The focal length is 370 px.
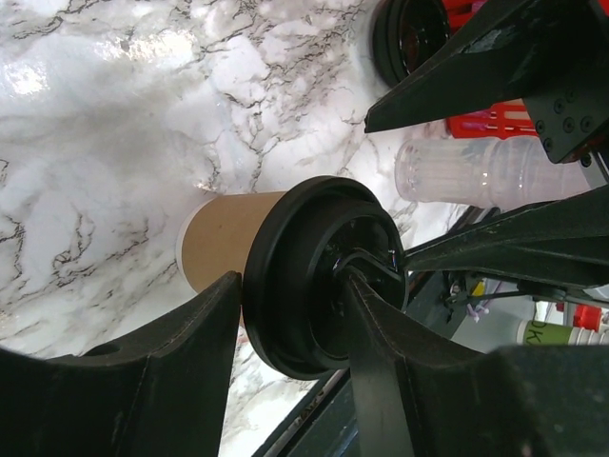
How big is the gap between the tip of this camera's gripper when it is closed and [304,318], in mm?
21

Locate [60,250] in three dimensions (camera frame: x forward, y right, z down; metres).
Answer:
(0.173, -0.116, 0.008)

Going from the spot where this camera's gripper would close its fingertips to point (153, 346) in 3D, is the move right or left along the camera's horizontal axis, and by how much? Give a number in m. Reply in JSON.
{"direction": "left", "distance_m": 0.025}

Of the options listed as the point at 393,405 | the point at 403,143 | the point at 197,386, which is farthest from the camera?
the point at 403,143

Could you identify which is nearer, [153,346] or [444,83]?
[153,346]

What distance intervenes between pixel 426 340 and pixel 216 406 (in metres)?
0.063

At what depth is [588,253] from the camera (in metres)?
0.128

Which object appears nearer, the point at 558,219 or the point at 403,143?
the point at 558,219

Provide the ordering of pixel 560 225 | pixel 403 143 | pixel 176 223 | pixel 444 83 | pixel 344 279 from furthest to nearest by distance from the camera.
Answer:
pixel 403 143, pixel 176 223, pixel 444 83, pixel 344 279, pixel 560 225

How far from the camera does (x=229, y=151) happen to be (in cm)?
23.3

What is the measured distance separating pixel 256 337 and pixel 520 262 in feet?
0.351

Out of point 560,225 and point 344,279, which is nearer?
point 560,225

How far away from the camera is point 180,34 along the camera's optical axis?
20.0 centimetres

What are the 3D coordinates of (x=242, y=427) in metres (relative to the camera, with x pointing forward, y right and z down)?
(0.272, -0.048, 0.143)

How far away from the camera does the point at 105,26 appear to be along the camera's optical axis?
0.570 ft

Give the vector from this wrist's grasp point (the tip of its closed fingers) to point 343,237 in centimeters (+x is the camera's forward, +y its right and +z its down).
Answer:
(0.4, 2.1, -1.7)

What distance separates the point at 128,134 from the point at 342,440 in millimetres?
341

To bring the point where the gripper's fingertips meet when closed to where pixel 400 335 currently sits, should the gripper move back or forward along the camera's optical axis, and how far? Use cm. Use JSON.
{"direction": "back", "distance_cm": 6.6}

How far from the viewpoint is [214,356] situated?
10.4cm

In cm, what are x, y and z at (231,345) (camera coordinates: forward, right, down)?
(12.5, -2.5, 3.8)

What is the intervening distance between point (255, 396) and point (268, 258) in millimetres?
184

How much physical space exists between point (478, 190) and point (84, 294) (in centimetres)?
30.3

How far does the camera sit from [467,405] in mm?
42

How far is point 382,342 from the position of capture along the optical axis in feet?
0.260

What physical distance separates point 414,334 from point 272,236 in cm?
6.7

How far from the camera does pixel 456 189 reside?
33.9 cm

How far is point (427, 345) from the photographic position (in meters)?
0.076
